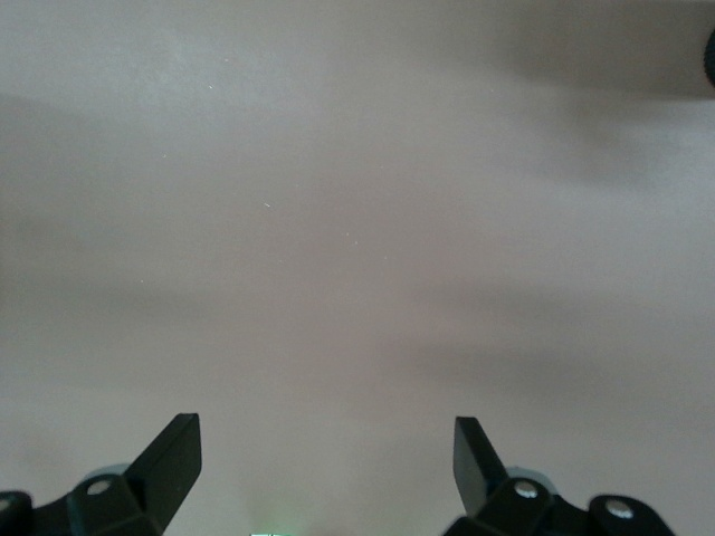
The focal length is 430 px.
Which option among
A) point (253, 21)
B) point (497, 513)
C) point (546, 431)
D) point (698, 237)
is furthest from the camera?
point (546, 431)

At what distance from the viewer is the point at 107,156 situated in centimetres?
50.7

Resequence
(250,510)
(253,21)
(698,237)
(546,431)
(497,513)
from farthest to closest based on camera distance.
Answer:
1. (250,510)
2. (546,431)
3. (698,237)
4. (253,21)
5. (497,513)

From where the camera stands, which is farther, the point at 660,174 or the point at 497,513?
the point at 660,174

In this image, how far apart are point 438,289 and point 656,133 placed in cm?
30.3

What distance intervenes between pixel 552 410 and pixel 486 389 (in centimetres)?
9.4

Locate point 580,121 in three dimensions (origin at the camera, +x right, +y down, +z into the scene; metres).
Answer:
(0.249, -0.168, 0.485)

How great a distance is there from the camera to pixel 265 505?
61.5cm

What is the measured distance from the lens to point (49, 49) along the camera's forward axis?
1.579 feet

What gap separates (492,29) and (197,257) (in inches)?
16.86

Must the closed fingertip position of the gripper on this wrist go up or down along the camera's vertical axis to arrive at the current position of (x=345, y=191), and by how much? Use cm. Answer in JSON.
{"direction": "up", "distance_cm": 15.2}

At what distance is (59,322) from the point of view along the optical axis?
55.7cm

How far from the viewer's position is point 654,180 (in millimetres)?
498

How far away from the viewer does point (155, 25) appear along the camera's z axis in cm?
47.3

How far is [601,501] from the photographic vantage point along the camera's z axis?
0.098m

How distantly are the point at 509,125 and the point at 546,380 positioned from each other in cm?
32.3

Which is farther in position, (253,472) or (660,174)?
(253,472)

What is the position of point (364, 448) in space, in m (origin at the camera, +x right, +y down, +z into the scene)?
(0.006, 0.244, 0.589)

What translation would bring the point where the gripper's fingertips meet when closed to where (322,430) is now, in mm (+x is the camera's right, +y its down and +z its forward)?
(-41, 158, 420)

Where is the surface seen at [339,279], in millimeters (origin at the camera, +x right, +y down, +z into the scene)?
(-26, 12, 534)

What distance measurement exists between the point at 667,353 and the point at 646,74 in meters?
0.340

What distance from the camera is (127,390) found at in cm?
57.7

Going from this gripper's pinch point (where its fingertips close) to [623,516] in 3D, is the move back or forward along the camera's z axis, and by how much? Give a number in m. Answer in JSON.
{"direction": "back", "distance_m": 0.071}

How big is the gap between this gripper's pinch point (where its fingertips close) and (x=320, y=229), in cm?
37.5

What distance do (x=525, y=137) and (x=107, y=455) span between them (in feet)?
2.264

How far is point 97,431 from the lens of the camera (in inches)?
23.36

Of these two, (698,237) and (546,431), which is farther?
(546,431)
